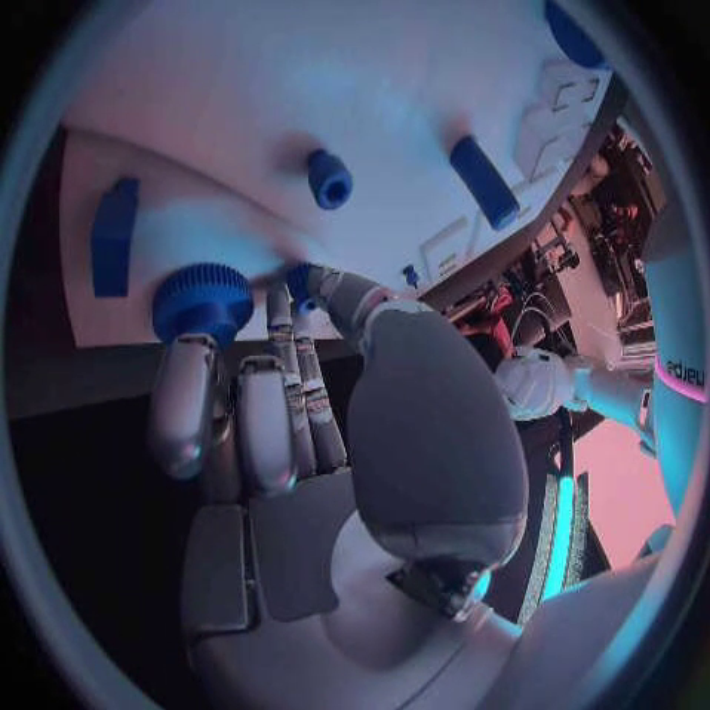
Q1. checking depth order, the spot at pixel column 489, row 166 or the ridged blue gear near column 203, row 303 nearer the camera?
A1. Should be the spot at pixel column 489, row 166.

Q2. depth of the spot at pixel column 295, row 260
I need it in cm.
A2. It's about 12 centimeters away.

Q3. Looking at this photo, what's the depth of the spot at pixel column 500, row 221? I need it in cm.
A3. Somewhere near 7 centimeters.

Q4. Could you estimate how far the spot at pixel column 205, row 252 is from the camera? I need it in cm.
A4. That's 7 centimeters.

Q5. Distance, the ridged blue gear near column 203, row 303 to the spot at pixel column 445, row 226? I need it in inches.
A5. Just about 7 inches.

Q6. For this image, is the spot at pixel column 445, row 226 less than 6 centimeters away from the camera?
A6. No.

